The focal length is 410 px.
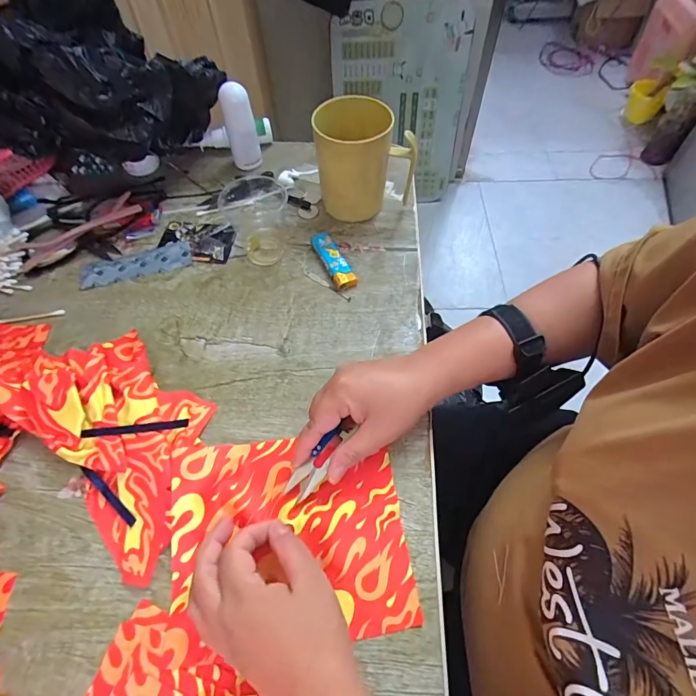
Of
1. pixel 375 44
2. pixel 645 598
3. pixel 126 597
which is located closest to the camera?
pixel 645 598

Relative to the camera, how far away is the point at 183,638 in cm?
28.3

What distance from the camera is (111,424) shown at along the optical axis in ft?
1.11

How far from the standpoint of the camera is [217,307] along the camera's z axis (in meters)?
0.43

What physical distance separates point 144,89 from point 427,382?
1.327 ft

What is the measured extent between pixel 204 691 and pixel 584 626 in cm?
23.7

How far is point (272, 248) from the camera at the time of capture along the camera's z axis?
1.525 feet

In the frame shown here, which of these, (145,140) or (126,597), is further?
(145,140)

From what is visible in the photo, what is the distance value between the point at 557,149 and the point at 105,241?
6.026 feet

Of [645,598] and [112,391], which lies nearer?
[645,598]

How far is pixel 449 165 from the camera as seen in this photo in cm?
149.9

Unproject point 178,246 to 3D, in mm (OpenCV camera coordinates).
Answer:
(-196, -117, 472)

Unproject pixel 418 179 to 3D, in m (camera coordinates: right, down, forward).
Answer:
(0.258, -0.615, 1.493)

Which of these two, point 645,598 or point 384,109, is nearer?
point 645,598

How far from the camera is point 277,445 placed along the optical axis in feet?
1.16

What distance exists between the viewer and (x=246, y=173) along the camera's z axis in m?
0.55

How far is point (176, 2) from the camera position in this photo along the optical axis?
56.5cm

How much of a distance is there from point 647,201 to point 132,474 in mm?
1911

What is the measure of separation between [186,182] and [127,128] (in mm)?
119

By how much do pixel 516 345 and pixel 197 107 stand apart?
0.46 m

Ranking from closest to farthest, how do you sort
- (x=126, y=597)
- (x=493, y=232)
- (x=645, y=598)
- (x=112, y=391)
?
1. (x=645, y=598)
2. (x=126, y=597)
3. (x=112, y=391)
4. (x=493, y=232)

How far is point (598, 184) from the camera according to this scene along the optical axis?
161.1cm

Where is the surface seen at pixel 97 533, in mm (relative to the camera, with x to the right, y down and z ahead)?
(-197, 146, 321)
